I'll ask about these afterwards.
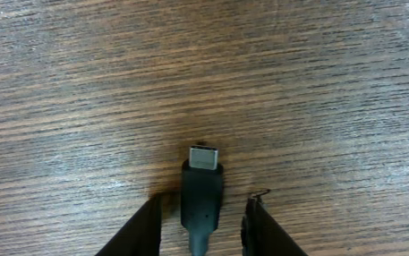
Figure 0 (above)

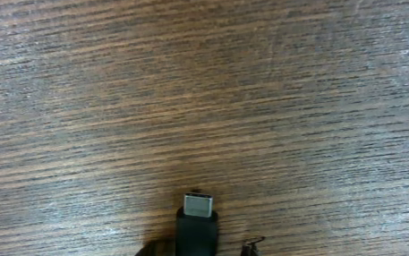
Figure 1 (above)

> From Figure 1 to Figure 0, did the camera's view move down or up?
down
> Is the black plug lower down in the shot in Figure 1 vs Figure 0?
yes
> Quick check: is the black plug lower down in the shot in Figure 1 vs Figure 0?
yes
